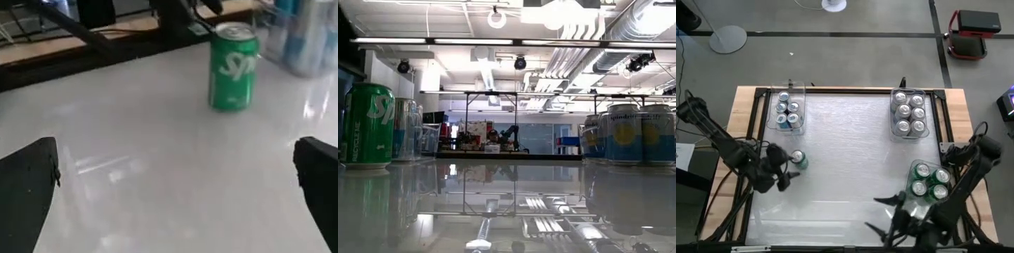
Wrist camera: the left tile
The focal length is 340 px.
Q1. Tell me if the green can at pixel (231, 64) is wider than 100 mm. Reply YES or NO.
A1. NO

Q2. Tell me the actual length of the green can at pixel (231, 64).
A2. approximately 12.6 cm

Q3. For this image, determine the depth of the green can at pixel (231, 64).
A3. approximately 45.3 cm

